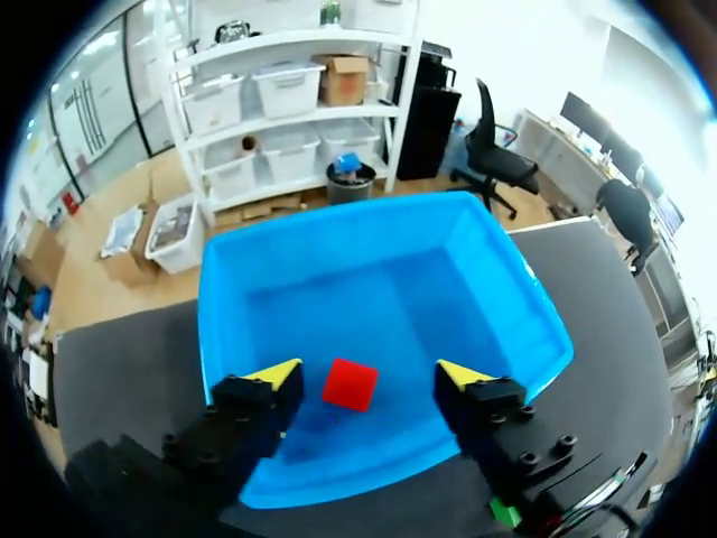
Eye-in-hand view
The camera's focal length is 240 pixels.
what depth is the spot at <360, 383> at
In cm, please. 14 cm
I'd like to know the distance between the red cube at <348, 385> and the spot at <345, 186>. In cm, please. 105 cm
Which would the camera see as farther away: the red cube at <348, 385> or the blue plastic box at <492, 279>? the blue plastic box
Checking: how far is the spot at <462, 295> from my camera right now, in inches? 9 in
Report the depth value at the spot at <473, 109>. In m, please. 1.42 m
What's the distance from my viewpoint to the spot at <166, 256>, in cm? 87 cm
